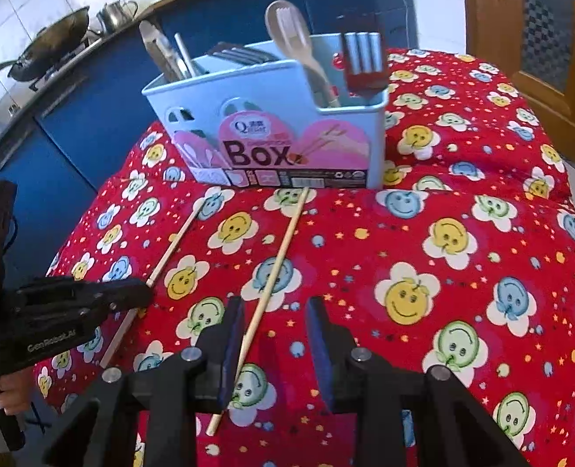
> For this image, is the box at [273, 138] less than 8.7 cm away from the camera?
No
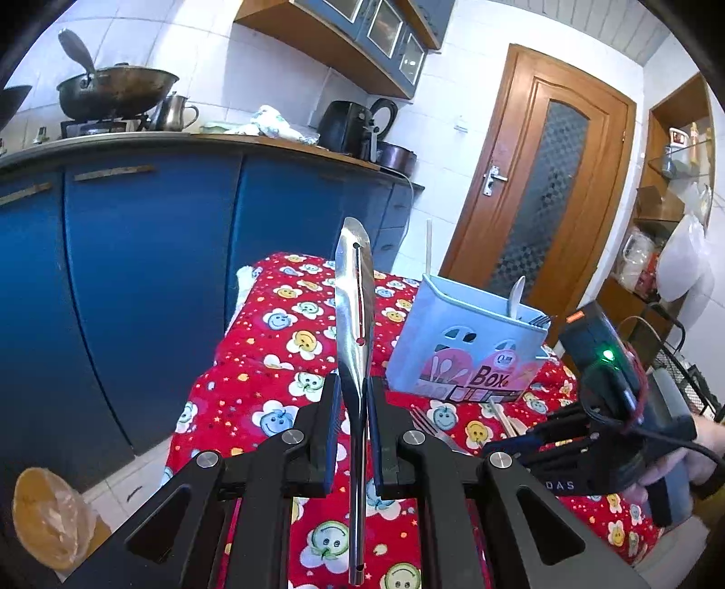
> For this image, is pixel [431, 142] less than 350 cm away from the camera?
Yes
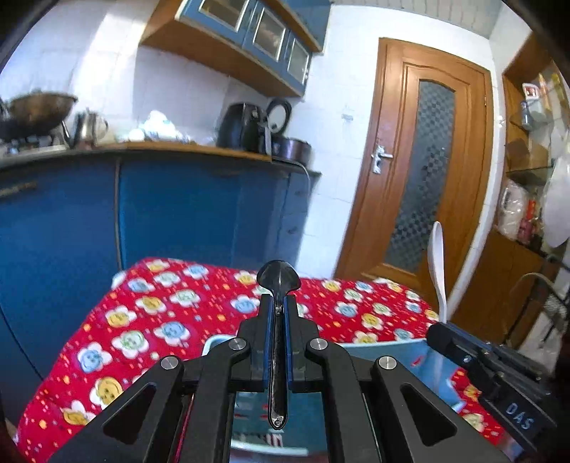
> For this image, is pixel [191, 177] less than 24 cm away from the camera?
No
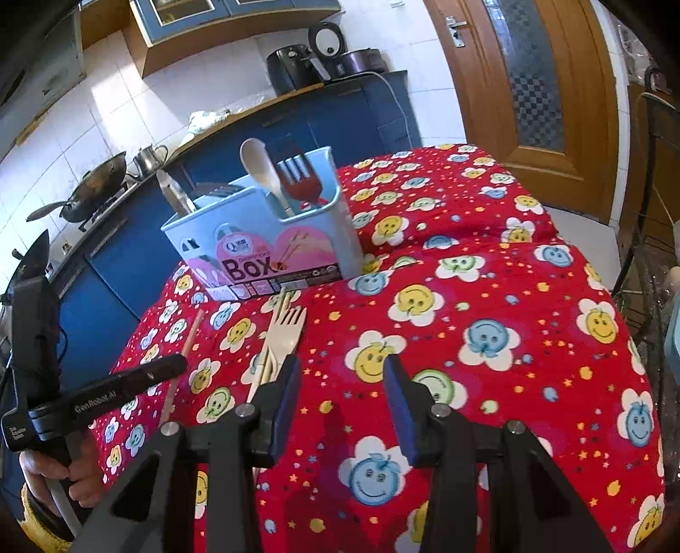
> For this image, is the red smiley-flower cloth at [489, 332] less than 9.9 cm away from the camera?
No
